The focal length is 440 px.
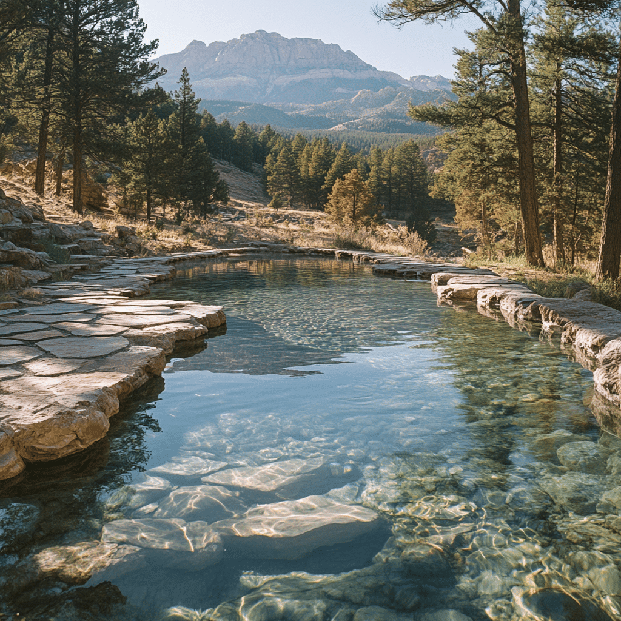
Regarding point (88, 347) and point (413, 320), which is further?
point (413, 320)

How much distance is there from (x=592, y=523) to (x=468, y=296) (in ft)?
18.0

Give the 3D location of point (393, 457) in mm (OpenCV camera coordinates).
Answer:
(419, 745, 2246)

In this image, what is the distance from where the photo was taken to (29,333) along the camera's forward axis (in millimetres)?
3496

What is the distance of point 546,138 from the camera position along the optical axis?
13477 millimetres

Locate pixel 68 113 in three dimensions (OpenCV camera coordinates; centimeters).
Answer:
(-822, -670, 1505)

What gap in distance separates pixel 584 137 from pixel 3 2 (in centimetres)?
1603

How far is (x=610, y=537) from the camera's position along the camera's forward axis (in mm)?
1655

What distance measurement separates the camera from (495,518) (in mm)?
1767

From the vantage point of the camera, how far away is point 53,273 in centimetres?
684

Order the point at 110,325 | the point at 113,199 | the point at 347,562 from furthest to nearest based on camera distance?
the point at 113,199
the point at 110,325
the point at 347,562

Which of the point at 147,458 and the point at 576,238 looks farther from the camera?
the point at 576,238

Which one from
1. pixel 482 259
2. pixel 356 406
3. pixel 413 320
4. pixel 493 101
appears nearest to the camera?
pixel 356 406

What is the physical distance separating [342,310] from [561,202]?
953 cm

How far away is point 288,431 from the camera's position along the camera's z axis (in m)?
2.53

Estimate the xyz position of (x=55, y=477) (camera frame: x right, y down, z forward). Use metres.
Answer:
(-1.16, 0.76, 2.02)

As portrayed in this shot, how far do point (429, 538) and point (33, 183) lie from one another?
2376 centimetres

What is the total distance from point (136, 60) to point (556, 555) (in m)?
18.1

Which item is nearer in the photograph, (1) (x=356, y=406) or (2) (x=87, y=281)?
(1) (x=356, y=406)

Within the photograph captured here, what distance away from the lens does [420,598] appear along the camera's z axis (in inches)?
55.3

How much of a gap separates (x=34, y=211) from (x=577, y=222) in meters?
16.6

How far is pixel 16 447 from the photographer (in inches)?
79.1

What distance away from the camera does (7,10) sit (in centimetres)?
1027
